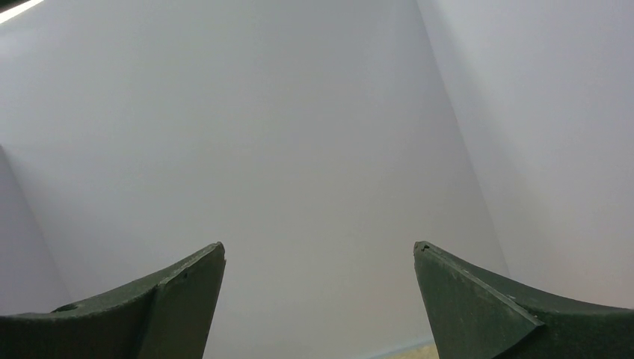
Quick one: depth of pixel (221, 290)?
89.7 cm
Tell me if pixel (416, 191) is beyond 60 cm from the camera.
yes
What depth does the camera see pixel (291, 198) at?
83.5 cm
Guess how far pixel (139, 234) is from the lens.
88.5 cm
